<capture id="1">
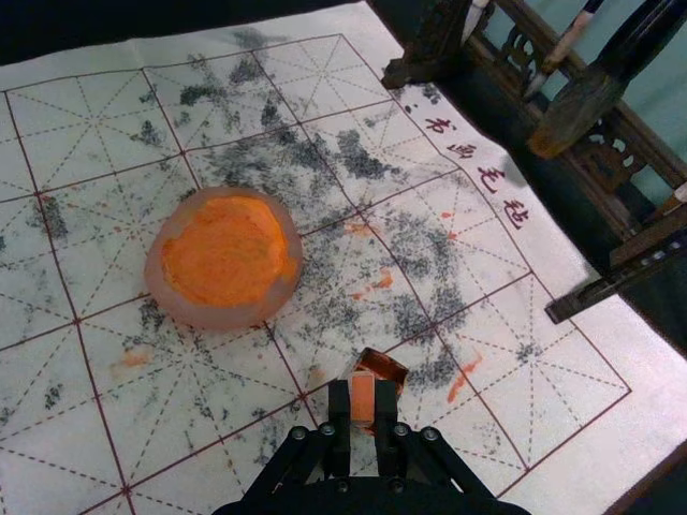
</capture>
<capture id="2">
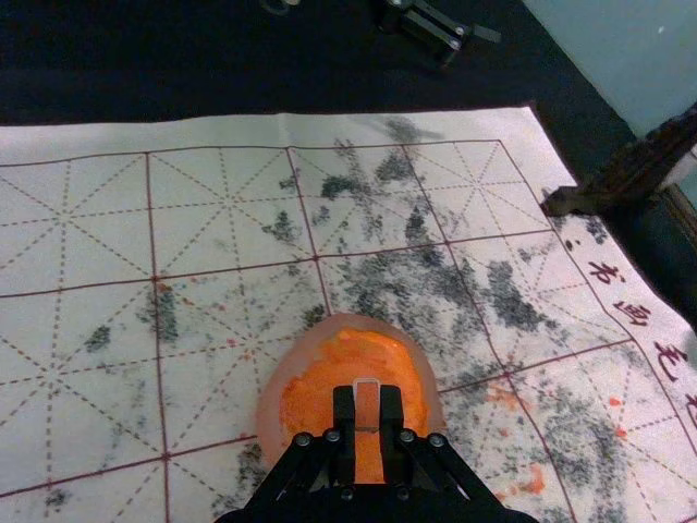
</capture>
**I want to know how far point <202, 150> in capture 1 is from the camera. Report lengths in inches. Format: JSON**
{"value_in": 12.6}

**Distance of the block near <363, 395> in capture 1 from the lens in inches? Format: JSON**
{"value_in": 6.0}

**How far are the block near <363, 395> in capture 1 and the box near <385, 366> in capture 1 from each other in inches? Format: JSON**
{"value_in": 2.8}

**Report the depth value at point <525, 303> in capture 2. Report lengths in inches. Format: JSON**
{"value_in": 11.6}

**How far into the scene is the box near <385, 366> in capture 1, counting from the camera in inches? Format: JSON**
{"value_in": 8.7}

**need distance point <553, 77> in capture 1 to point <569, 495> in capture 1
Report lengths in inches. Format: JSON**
{"value_in": 11.3}

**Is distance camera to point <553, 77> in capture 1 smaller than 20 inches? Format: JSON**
{"value": true}

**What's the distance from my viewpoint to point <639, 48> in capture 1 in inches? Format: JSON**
{"value_in": 8.9}

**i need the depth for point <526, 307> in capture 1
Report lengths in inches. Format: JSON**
{"value_in": 11.9}

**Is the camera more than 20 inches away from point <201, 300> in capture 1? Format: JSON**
{"value": false}

